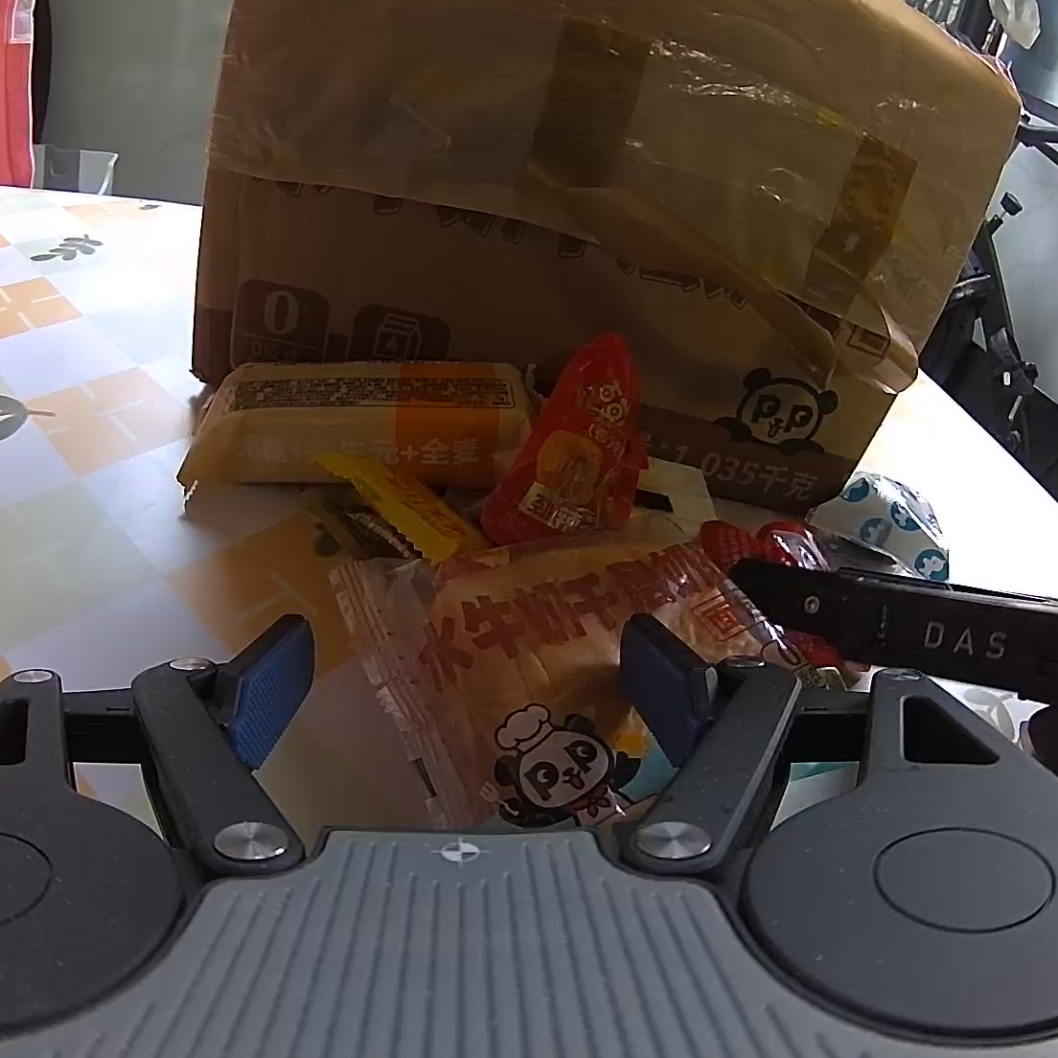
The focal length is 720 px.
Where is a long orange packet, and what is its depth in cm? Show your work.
Pixel: (360, 425)
Endpoints: (200, 424), (529, 426)
Size in the image = √((529 − 200)² + (426 − 424)²) = 329 px
True size ≈ 10.8 cm
Depth = focal length × true size / size in the image = 720 × 10.8 / 329 = 23.6 cm
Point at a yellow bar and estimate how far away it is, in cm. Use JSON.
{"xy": [395, 501], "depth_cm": 18.8}
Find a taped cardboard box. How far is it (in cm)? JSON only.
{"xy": [572, 176], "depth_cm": 22.0}
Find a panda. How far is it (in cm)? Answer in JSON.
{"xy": [552, 676], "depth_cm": 15.5}
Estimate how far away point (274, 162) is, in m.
0.22
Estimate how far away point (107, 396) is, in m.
0.26
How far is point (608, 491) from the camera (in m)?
0.23
